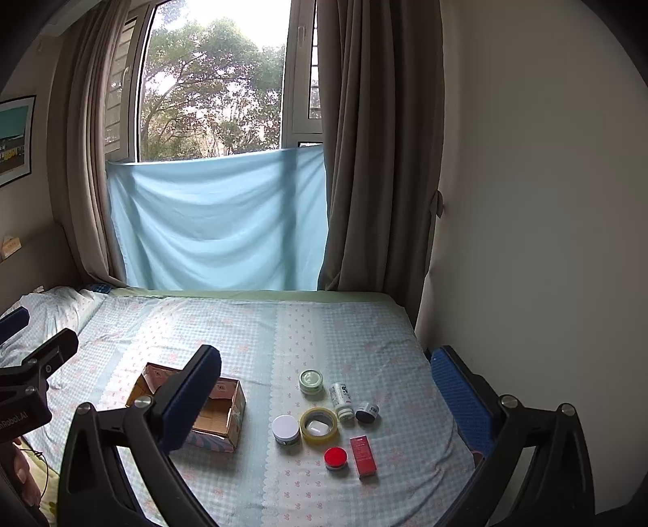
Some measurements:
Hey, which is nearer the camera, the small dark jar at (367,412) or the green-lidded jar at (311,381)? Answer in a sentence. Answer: For the small dark jar at (367,412) versus the green-lidded jar at (311,381), closer to the camera is the small dark jar.
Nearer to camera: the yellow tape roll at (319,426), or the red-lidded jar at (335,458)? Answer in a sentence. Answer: Measured from the camera, the closer of the yellow tape roll at (319,426) and the red-lidded jar at (335,458) is the red-lidded jar.
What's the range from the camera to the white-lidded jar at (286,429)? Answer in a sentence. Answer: The camera's distance to the white-lidded jar at (286,429) comes out to 51.5 centimeters.
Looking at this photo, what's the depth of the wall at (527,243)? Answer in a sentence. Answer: The wall at (527,243) appears at a camera distance of 49.9 centimeters.
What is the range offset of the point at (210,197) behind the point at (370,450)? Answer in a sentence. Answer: The depth gap between the point at (370,450) and the farther point at (210,197) is 58.6 centimeters.
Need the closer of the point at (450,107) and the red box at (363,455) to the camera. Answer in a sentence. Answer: Looking at the point at (450,107) and the red box at (363,455), the camera sits closer to the red box at (363,455).
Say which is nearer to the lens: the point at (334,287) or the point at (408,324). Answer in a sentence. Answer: Comparing how far the point at (334,287) and the point at (408,324) are from the camera, the nearer is the point at (408,324).
